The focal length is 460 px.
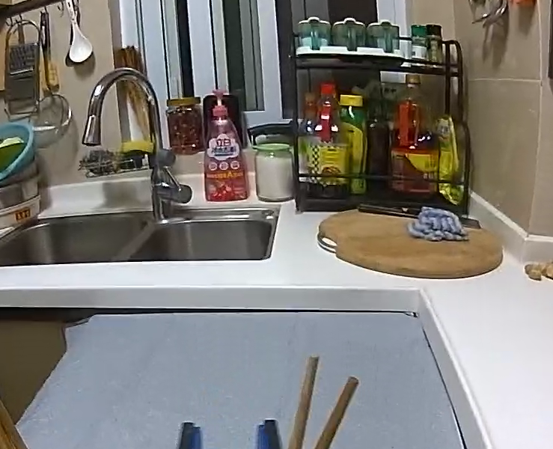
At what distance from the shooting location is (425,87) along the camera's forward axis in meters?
1.026

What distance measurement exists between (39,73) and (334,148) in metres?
0.832

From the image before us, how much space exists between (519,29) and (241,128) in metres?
0.723

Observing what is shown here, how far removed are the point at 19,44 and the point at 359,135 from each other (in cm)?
95.9

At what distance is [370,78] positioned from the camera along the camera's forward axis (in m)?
1.076

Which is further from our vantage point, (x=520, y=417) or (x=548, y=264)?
(x=548, y=264)

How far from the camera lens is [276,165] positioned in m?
1.118

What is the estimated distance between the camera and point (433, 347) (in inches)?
21.55

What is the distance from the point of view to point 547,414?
370 mm

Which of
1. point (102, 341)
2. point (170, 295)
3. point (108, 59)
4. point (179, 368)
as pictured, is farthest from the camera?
point (108, 59)

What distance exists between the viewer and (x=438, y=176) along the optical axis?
100.4cm

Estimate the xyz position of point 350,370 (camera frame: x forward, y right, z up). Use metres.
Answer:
(0.527, 0.091, -0.172)

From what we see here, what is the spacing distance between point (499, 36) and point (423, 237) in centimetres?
44.2

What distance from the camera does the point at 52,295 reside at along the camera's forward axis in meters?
0.683

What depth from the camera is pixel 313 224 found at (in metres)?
0.956

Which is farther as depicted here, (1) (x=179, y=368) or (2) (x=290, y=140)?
(2) (x=290, y=140)

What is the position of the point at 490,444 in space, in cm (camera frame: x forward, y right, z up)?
(33.9, 19.6, -18.0)

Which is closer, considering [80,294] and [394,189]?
[80,294]

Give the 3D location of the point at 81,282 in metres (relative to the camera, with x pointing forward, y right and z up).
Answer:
(0.694, -0.316, -0.086)

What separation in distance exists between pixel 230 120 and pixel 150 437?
84.2 centimetres

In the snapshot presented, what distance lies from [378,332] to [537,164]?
0.405m

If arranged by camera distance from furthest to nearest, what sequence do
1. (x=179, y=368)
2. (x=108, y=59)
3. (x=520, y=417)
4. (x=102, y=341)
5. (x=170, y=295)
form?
(x=108, y=59) → (x=170, y=295) → (x=102, y=341) → (x=179, y=368) → (x=520, y=417)

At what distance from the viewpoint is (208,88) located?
4.109 ft
